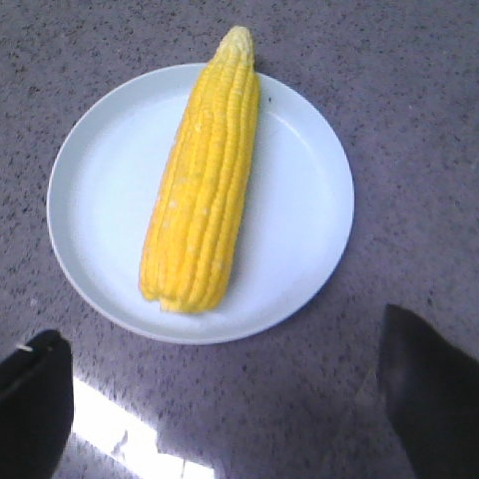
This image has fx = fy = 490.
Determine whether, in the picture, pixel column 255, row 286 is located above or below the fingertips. above
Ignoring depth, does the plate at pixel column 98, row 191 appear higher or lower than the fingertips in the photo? higher
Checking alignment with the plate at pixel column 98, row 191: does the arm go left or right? left
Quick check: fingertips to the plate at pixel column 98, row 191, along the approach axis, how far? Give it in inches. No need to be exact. 8 inches
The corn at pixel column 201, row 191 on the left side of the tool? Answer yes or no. yes
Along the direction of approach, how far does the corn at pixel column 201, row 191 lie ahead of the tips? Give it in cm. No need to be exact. 16 centimeters
